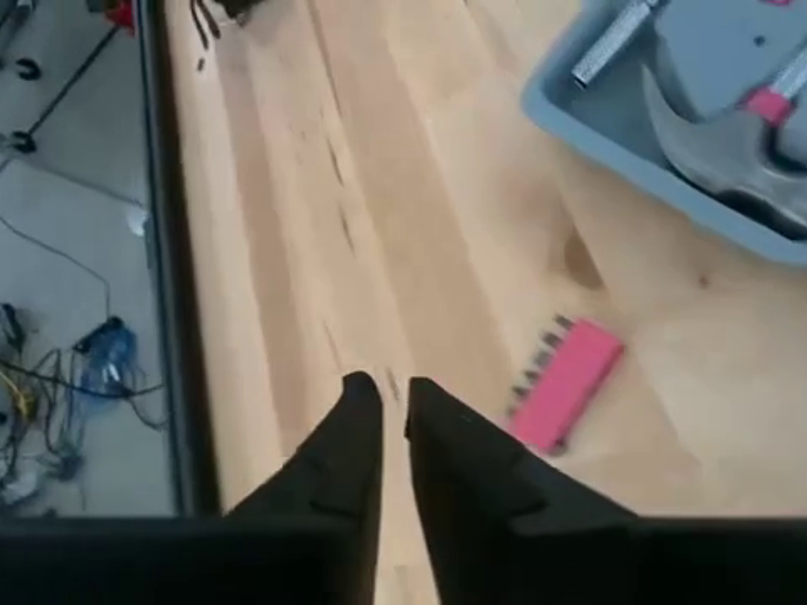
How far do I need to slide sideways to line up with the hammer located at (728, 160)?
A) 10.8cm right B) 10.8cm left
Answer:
A) 10.8cm right
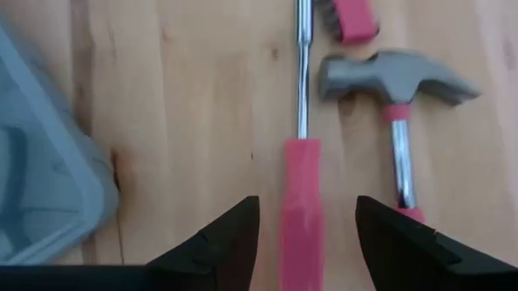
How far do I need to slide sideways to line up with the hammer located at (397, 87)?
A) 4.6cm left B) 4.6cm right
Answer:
B) 4.6cm right
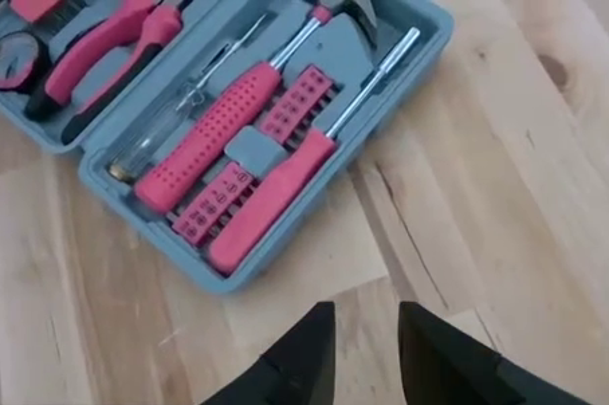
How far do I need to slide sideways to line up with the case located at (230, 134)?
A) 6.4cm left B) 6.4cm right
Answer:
A) 6.4cm left
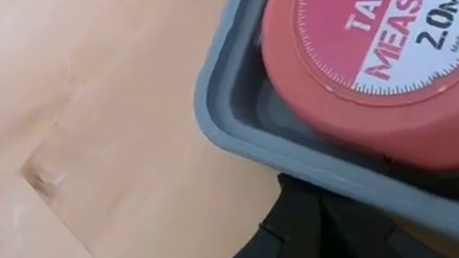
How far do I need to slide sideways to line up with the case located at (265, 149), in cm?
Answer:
1.2cm left
